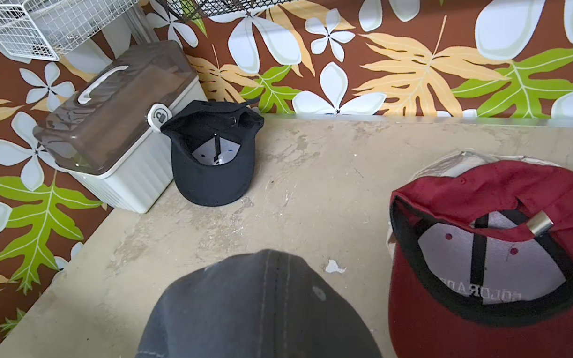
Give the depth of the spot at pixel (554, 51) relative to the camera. Approx. 0.498 metres
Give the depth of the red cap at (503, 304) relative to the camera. Approx. 0.327 metres
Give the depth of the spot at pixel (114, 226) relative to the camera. Approx. 0.696 metres
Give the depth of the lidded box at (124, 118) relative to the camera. Approx. 0.624 metres
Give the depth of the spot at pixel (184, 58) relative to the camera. Approx. 0.727 metres
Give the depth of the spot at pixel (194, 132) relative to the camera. Approx. 0.722 metres
